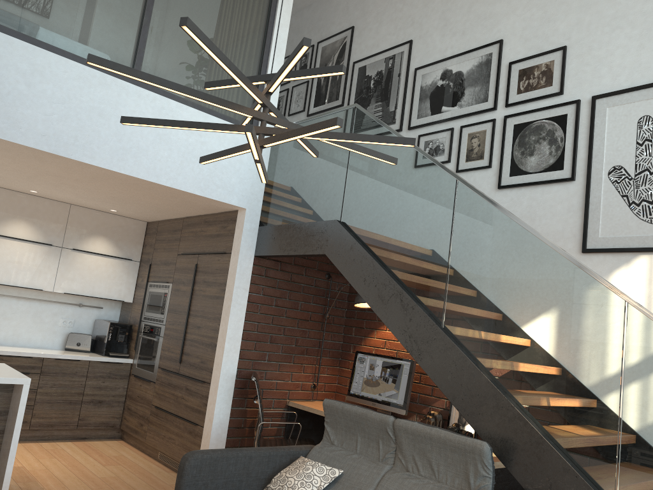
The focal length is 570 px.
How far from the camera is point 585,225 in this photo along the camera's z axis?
407 cm

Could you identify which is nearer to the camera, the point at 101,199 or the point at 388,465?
the point at 388,465

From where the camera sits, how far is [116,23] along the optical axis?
4.34 metres

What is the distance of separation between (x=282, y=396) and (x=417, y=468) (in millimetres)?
2246

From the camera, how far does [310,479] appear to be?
131 inches

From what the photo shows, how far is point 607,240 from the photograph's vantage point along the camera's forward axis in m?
3.94

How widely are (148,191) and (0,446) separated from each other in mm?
2195

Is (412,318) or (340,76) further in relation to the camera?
(340,76)

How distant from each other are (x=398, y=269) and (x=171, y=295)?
288 cm

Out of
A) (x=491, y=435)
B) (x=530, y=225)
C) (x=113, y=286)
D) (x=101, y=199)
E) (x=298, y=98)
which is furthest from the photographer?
(x=298, y=98)

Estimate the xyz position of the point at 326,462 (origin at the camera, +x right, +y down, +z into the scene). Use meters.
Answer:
(0.00, 1.38, 3.57)

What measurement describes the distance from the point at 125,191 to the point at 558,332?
3.71 metres

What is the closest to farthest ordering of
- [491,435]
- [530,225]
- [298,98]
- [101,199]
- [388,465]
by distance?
[491,435] → [388,465] → [530,225] → [101,199] → [298,98]

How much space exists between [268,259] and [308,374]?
1.20 metres

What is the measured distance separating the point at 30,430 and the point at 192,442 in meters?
1.82

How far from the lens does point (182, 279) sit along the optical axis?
5.66 metres

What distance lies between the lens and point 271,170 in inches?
205

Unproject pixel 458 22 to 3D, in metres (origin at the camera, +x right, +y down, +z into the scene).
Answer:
(1.26, -2.12, 5.40)

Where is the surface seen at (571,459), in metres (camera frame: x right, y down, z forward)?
(1.18, 1.03, 2.73)

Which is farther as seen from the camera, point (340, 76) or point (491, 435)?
point (340, 76)

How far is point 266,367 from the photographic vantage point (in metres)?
5.11

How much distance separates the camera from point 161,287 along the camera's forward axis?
19.6 feet

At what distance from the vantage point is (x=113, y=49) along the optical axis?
170 inches
